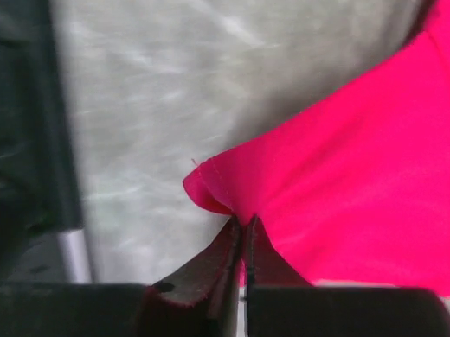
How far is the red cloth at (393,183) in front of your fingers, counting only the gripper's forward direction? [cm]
4.6cm
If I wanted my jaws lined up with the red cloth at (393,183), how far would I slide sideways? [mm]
Right 85mm
